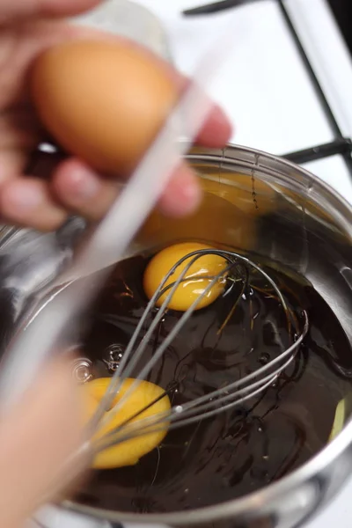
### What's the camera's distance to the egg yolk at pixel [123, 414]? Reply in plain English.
13.5 inches or so.

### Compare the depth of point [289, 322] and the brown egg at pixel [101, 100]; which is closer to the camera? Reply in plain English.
The brown egg at pixel [101, 100] is nearer.

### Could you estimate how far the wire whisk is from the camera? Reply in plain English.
Depth: 13.7 inches.

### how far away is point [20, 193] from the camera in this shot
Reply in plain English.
The camera is 13.4 inches from point [20, 193].

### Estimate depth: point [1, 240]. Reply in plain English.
Estimated at 14.5 inches.

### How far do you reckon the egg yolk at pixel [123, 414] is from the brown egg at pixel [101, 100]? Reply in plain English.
About 5.1 inches, straight-line.

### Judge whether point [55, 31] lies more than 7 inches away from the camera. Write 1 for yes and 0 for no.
1

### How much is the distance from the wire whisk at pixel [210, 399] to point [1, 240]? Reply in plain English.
Somewhere around 4.6 inches.

